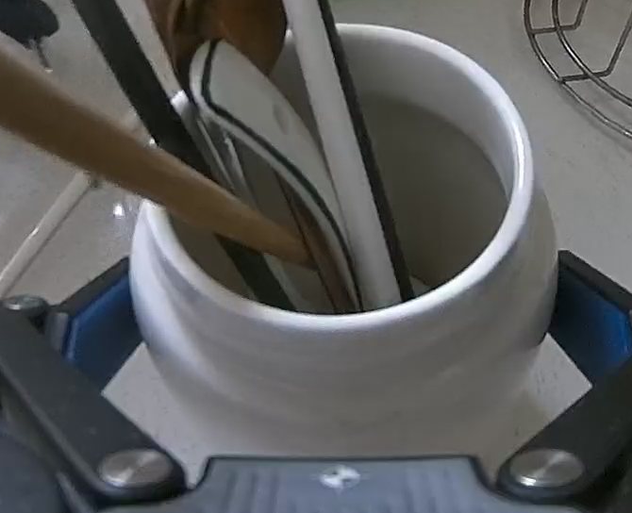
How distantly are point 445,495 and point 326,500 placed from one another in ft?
0.035

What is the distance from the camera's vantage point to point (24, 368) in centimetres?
7.8

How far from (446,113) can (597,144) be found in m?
0.187

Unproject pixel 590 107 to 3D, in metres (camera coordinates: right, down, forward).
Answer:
(0.121, -0.062, 0.285)

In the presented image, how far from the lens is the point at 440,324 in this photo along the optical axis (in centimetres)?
9.2

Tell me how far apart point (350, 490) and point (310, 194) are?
0.050m

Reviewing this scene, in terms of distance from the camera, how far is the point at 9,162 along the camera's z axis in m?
0.294

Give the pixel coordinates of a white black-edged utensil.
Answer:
[257, 121]

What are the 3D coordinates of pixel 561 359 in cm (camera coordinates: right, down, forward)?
(7.9, 3.6, 21.8)

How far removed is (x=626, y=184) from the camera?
265 millimetres

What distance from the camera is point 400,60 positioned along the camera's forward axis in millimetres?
119

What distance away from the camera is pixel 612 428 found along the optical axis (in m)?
0.068

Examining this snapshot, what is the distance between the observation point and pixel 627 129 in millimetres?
276

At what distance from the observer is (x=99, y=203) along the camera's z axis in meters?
0.278

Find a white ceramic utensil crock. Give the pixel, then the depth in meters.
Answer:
[333, 366], 0.093 meters
